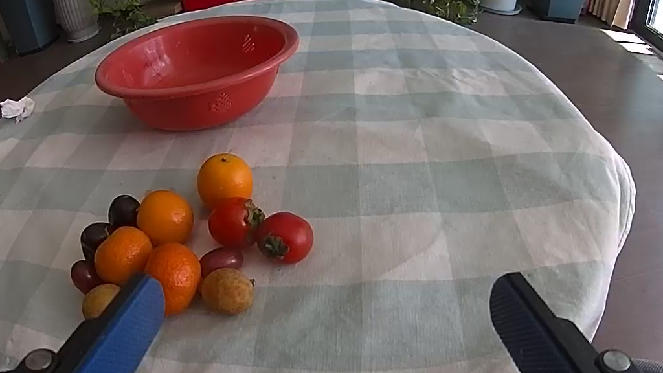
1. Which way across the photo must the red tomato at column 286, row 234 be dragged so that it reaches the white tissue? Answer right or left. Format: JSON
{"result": "left"}
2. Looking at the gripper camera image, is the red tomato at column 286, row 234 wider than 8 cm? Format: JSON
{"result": false}
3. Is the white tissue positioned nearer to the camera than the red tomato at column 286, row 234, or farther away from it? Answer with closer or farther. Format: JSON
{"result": "farther"}
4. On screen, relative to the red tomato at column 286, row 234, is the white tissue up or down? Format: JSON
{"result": "up"}
